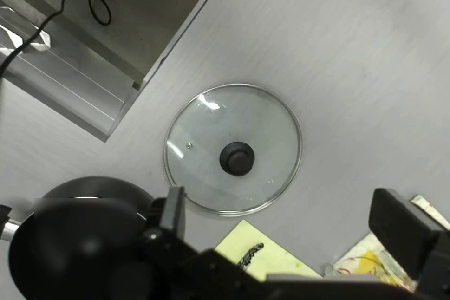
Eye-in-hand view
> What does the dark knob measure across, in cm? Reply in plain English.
That'd be about 5.7 centimetres.
